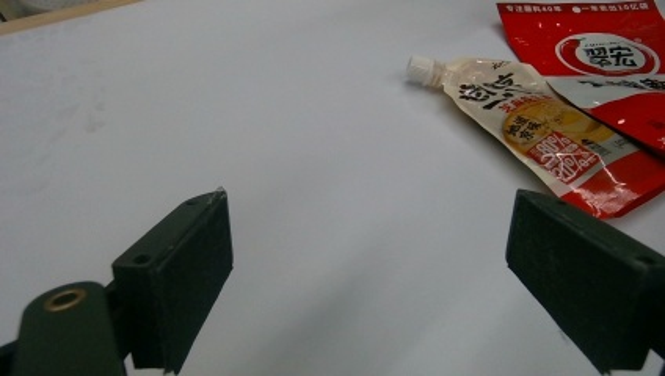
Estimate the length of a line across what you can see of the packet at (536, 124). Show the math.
Actual span ≈ 15.5 cm
Edge pixels: (449, 62), (642, 201)
Apparent span = √((642 - 449)² + (201 - 62)²) = 238 px
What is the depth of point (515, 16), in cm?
31.8
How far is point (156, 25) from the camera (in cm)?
32.5
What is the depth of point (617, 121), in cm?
20.8
